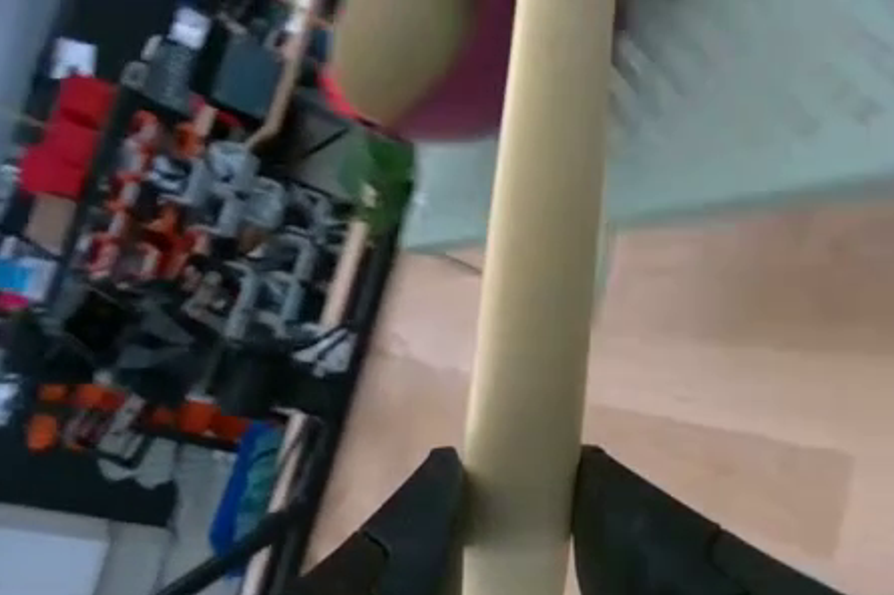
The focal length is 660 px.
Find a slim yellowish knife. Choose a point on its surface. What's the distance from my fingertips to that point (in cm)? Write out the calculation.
Where the fingertips would meet: at (513, 478), depth: about 10.9 cm
Slim yellowish knife: at (531, 318), depth: about 9.6 cm
Ahead = object depth - fingertip depth = 9.6 - 10.9 = -1.3 cm
Right of the fingertips: about 0.1 cm
Down from the fingertips: about -2.6 cm
Straight-line distance = sqrt(ahead^2 + right^2 + down^2) = sqrt((-1.3)^2 + 0.1^2 + (-2.6)^2) = 2.9 cm
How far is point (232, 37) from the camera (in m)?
2.28
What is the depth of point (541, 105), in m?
0.10
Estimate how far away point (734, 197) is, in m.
0.20
